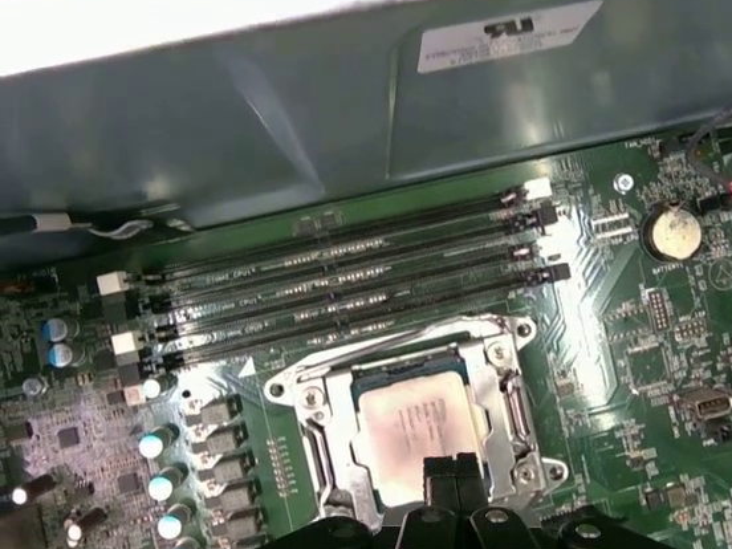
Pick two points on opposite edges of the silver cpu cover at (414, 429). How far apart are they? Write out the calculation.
Real size ~ 8.2 cm
Endpoints: (307, 453), (527, 404)
Size in the image = sqrt((527 - 307)**2 + (453 - 404)**2) = 225 px
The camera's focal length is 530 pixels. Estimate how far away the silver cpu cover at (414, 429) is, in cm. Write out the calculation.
Depth = focal length * real size / size in the image = 530 * 8.2 / 225 = 19.3 cm
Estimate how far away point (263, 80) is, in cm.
8.7
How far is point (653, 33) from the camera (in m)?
0.10
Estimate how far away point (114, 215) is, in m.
0.16
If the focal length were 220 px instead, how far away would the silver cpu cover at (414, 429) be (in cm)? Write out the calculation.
Depth = focal length * real size / size in the image = 220 * 8.2 / 225 = 8.0 cm
